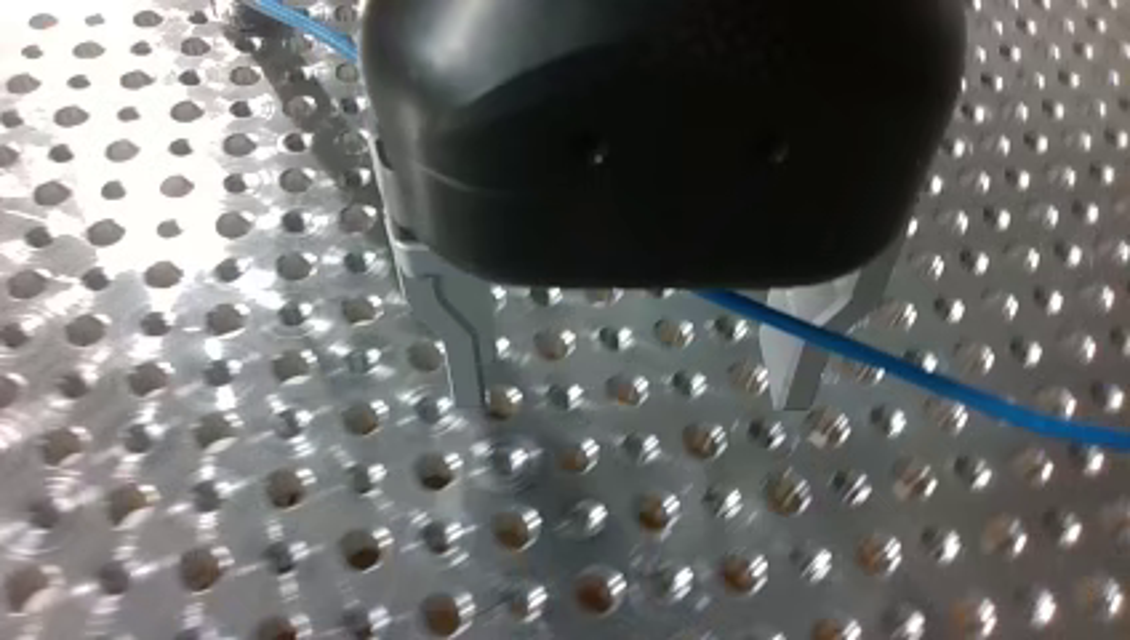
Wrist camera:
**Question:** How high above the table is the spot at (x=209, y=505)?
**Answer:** 0 mm

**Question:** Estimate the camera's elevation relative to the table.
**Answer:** 150 mm

